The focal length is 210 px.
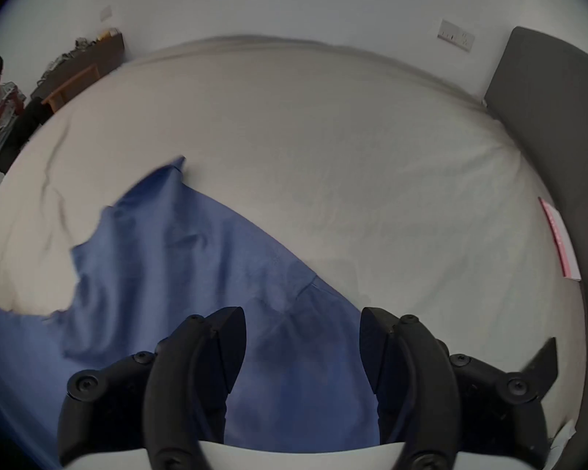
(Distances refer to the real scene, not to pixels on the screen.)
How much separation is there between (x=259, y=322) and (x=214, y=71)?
0.578m

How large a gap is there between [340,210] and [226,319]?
5.52 inches

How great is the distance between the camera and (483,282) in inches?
6.14

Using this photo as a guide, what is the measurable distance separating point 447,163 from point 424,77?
623mm

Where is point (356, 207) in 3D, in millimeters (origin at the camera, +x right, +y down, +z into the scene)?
(61, -27, 195)

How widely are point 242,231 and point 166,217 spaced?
2.96 inches

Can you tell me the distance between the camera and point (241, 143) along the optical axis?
0.782ft

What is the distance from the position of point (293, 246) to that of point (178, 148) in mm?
205

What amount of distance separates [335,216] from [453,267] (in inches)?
5.16

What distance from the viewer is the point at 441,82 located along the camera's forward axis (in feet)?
1.824

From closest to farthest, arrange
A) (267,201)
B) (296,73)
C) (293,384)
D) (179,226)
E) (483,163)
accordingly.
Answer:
1. (293,384)
2. (179,226)
3. (267,201)
4. (483,163)
5. (296,73)

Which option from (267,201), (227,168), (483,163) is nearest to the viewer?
(267,201)

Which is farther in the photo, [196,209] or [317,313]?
[196,209]

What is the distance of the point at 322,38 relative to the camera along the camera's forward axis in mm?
653

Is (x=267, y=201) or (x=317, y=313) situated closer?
(x=317, y=313)

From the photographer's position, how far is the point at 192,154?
0.227 meters

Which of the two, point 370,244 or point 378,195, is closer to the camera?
point 370,244

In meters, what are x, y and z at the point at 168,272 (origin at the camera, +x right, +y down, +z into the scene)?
(-0.101, 0.031, 0.147)

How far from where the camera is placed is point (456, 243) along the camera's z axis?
7.03 inches

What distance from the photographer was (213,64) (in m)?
0.437

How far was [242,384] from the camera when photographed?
116 mm

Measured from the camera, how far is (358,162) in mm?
230

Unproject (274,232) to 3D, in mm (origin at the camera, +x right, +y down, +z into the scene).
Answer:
(-17, -2, 178)
